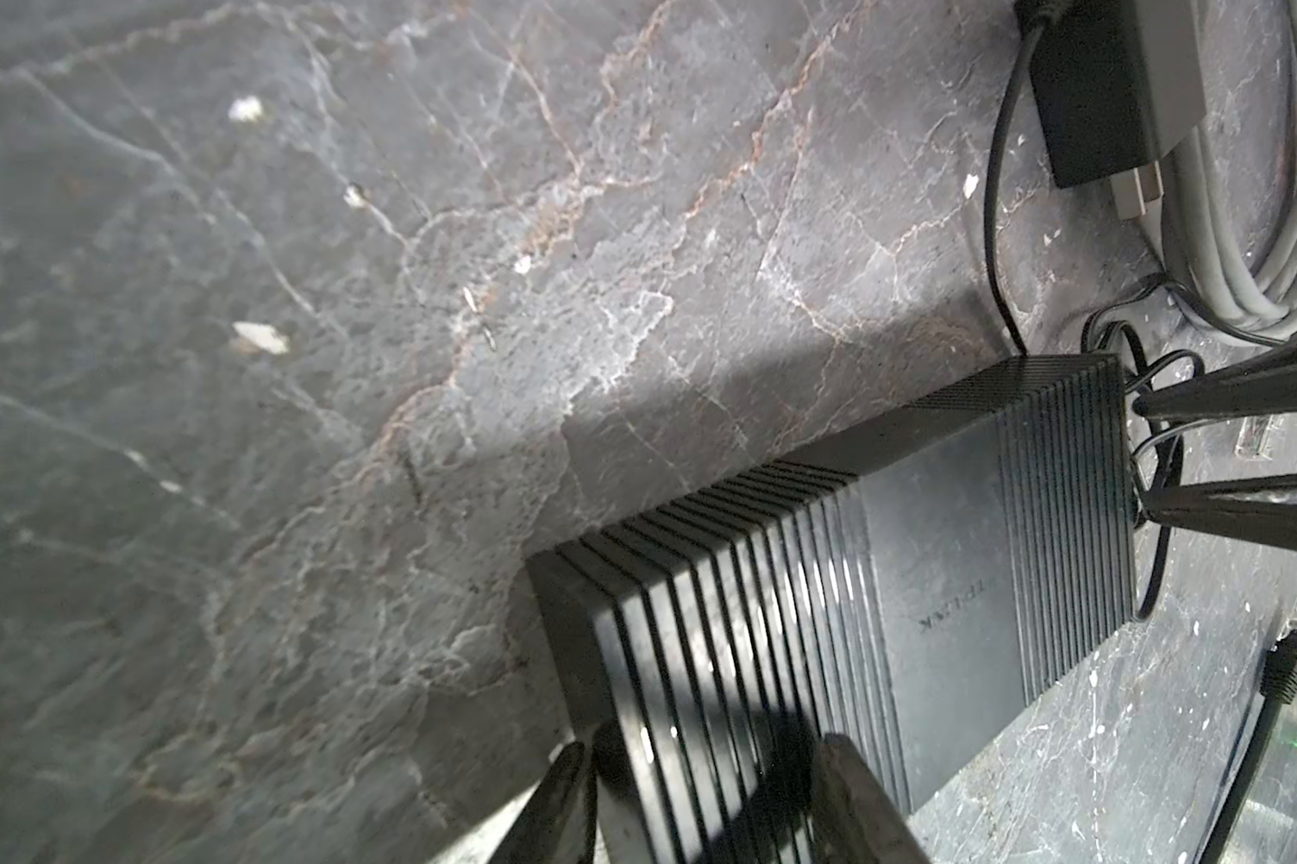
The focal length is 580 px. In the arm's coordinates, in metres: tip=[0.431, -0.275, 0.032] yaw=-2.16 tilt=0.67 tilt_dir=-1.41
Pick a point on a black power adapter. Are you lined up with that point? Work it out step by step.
Black power adapter: pixel (1112, 67)
Going straight down, the gripper lands at: (699, 783)
Gap right in the picture ~ 0.116 m
Gap up in the picture ~ 0.136 m
Picture right, in the arm's axes = (cos(yaw), sin(yaw)) = (cos(-2.16), sin(-2.16)) = (-0.556, -0.831)
Picture up, in the arm's axes = (-sin(yaw), cos(yaw)) = (0.831, -0.556)
Move = gap right * picture right + gap up * picture up = 0.116 * (-0.556, -0.831) + 0.136 * (0.831, -0.556) = (0.049, -0.172) m
Goal = tip + move = (0.431, -0.275) + (0.049, -0.172) = (0.480, -0.447) m
Distance to move = sqrt(0.049**2 + (-0.172)**2) = 0.179 m
Lined up (within 0.02 m)? 0.179 >= 0.02, so no
